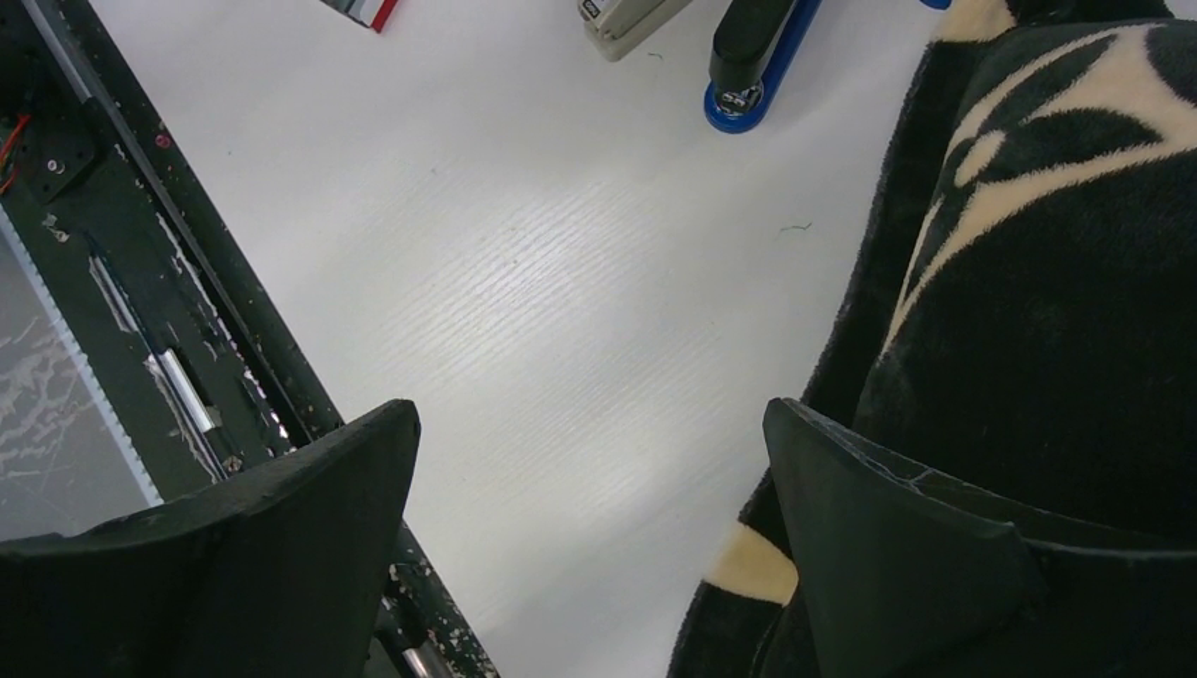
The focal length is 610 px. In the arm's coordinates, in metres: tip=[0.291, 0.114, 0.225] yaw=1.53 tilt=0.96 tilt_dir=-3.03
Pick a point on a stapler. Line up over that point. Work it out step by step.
Stapler: pixel (762, 67)
Spot straight below the gripper: (671, 390)
Gap right in the picture: about 0.051 m
Gap up in the picture: about 0.161 m
Picture right, in the arm's axes = (cos(yaw), sin(yaw)) = (cos(1.53), sin(1.53)) = (0.041, 0.999)
Picture up, in the arm's axes = (-sin(yaw), cos(yaw)) = (-0.999, 0.041)
Move = gap right * picture right + gap up * picture up = 0.051 * (0.041, 0.999) + 0.161 * (-0.999, 0.041) = (-0.159, 0.058) m
New position = tip + move = (0.291, 0.114) + (-0.159, 0.058) = (0.132, 0.172) m
Distance to move = sqrt((-0.159)^2 + 0.058^2) = 0.169 m
Lined up to begin with (within 0.02 m)? 0.169 >= 0.02, so no
